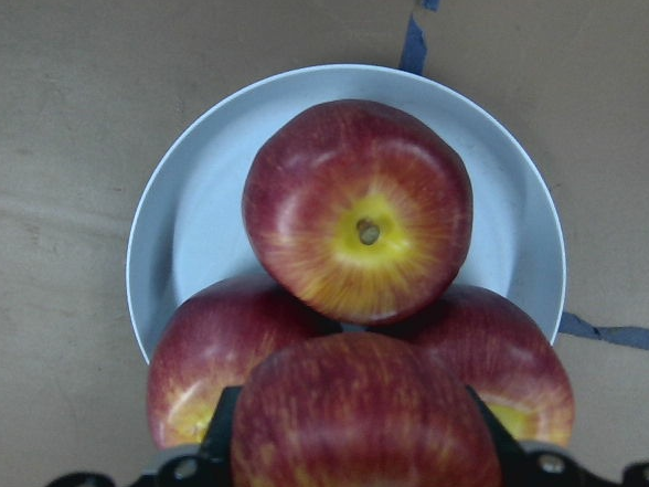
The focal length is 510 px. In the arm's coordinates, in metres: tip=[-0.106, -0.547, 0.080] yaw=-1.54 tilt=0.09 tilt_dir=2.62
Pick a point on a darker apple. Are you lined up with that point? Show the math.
Darker apple: at (242, 318)
Going straight down, the gripper lands at: (343, 321)
Error right in the picture ~ -0.037 m
Error up in the picture ~ 0.022 m
Picture right, in the arm's axes = (cos(yaw), sin(yaw)) = (cos(-1.54), sin(-1.54)) = (0.031, -1.000)
Picture up, in the arm's axes = (-sin(yaw), cos(yaw)) = (1.000, 0.031)
Move = error right * picture right + error up * picture up = -0.037 * (0.031, -1.000) + 0.022 * (1.000, 0.031) = (0.021, 0.038) m
New position = tip + move = (-0.106, -0.547) + (0.021, 0.038) = (-0.085, -0.509) m
Length of the move = sqrt(0.021**2 + 0.038**2) = 0.043 m
Lined up (within 0.02 m)? 0.043 >= 0.02, so no
